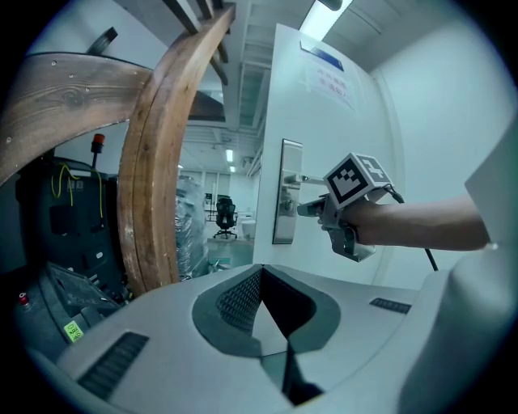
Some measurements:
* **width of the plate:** 6.5 centimetres
